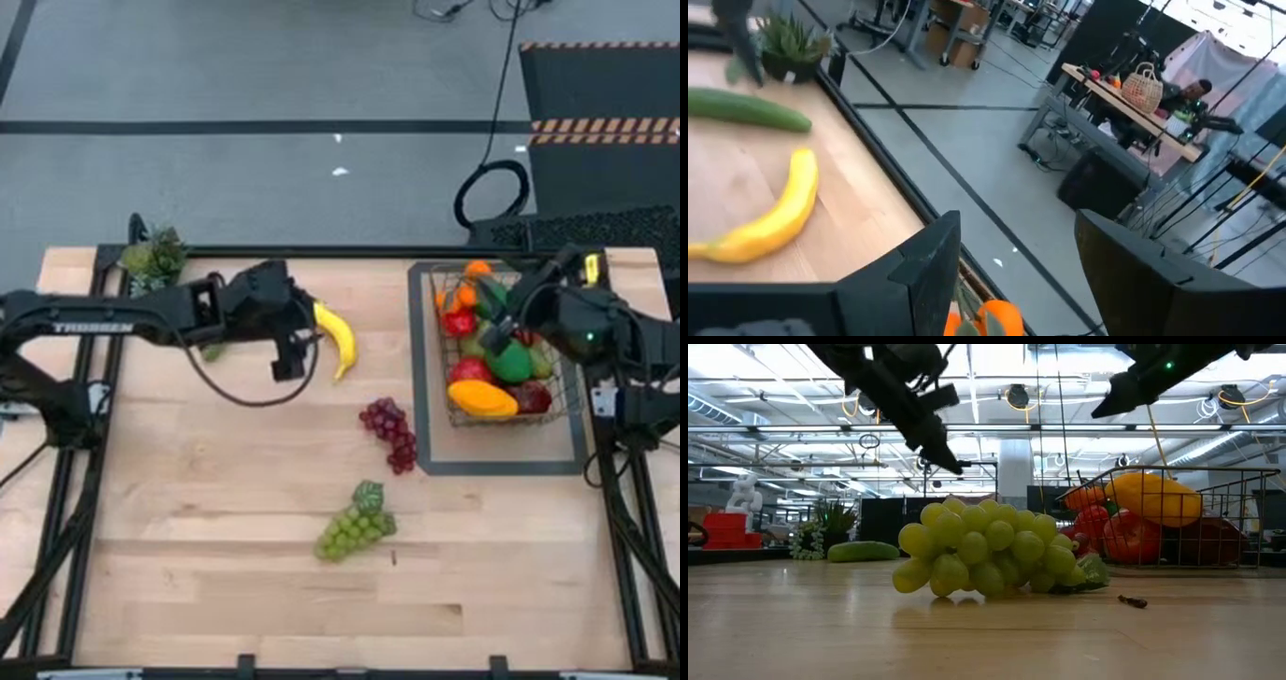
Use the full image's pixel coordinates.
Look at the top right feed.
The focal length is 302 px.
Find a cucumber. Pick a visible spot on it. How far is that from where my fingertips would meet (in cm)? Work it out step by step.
Where the fingertips would meet: pixel (1017, 220), depth ~ 10.9 cm
Cucumber: pixel (745, 108), depth ~ 41.7 cm
Ahead = object depth - fingertip depth = 41.7 - 10.9 = 30.8 cm
Right of the fingertips ~ -35.1 cm
Down from the fingertips ~ -10.3 cm
Total distance = sqrt(ahead**2 + right**2 + down**2) = sqrt(30.8**2 + (-35.1)**2 + (-10.3)**2) = 47.8 cm
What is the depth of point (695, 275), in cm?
27.4
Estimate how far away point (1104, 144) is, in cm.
240.0
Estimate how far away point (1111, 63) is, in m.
2.732
